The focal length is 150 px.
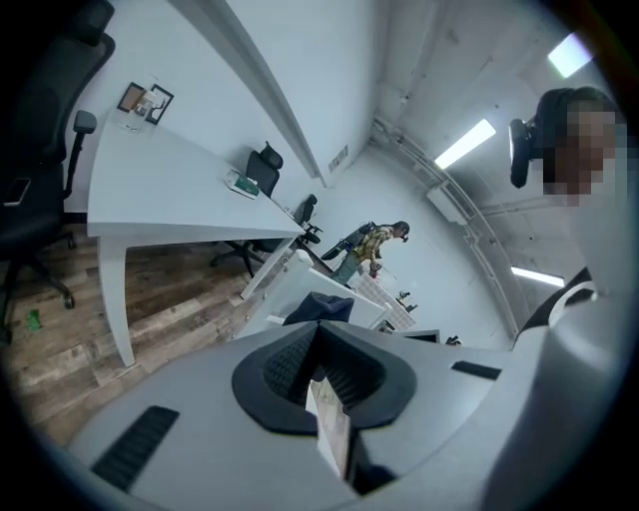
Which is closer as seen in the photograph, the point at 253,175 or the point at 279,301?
the point at 279,301

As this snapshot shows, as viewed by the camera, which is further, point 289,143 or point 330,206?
point 330,206

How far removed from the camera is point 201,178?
41.5cm

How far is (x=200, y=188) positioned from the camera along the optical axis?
1.180 feet

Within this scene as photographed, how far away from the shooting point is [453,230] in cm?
273.2

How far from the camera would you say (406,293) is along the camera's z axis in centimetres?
187.1

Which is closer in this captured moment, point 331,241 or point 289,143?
point 289,143

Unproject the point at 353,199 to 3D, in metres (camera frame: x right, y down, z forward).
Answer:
(0.794, -1.122, 3.125)

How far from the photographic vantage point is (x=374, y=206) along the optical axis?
3053 mm

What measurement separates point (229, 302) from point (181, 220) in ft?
3.151

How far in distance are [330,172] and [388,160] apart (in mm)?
1480

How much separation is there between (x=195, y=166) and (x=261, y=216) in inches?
13.50

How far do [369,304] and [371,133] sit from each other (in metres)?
3.548

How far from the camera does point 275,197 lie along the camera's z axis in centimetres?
210.9

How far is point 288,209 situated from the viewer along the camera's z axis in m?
2.686

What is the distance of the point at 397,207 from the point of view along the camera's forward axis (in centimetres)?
296.1

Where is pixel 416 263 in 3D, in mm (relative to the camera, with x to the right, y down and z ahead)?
(2183, 294, 2950)

